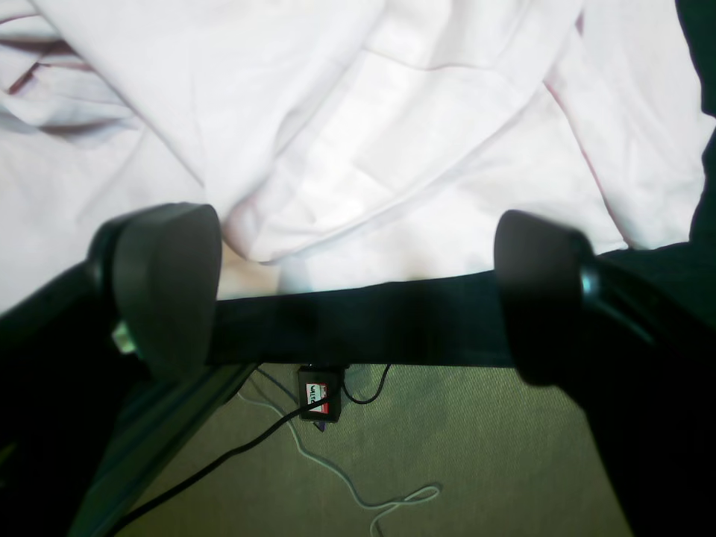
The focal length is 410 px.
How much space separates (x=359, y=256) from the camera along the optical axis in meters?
0.200

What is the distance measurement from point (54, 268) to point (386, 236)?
0.597 feet

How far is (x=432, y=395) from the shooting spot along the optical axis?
944 mm

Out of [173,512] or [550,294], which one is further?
[173,512]

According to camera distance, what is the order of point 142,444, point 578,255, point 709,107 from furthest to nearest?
point 142,444, point 709,107, point 578,255

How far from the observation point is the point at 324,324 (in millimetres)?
215

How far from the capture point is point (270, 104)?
18.6 cm

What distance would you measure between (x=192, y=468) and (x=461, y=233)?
3.822 ft

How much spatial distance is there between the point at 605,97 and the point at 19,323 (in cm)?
20.6

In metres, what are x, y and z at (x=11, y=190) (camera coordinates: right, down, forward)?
(-0.184, -0.041, 0.213)

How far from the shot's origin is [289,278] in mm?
207

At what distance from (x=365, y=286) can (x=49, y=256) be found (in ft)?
0.567

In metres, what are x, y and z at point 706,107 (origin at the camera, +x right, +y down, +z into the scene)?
(0.153, -0.071, 0.179)

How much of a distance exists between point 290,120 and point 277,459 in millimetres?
1042

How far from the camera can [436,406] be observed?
94.8 cm

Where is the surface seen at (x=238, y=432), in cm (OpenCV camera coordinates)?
(-30.8, 42.3, 104.7)

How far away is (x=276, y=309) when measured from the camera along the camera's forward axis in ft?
0.703

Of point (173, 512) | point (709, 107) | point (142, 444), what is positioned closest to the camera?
point (709, 107)

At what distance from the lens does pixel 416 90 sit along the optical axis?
184 mm

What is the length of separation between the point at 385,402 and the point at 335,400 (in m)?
0.121

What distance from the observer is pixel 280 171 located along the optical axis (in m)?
0.196

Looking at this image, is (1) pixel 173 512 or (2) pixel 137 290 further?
(1) pixel 173 512

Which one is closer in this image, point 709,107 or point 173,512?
point 709,107
